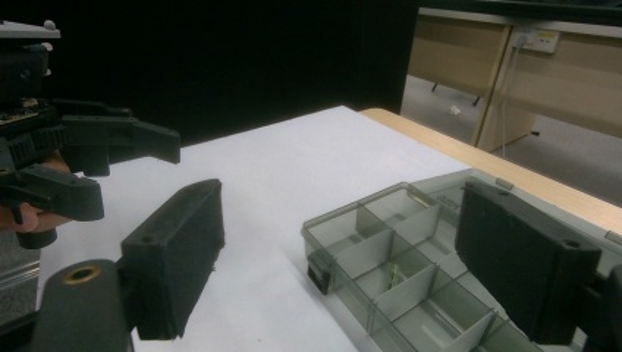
What distance separates the spot at x=62, y=126 from the camera? Tell me briefly.
=> The spot at x=62, y=126 sits about 8.9in away.
How far back is the spot at x=536, y=151 relative to the spot at x=420, y=219, as seen by the camera? Tell me briefly.
=> It's 62.8in farther away.
What's the z-distance of the spot at x=187, y=113 from the camera? Tell me briefly.
=> It's 32.6in away.
camera to the spot at x=261, y=291 distance pls
Tell me briefly.
=> Approximately 10.9in.
What's the camera's distance to the spot at x=258, y=261? Tell me briefly.
=> Looks like 12.0in.
So how far away from us is the spot at x=282, y=160 in this picture? Tell me briefly.
=> About 18.7in from the camera.
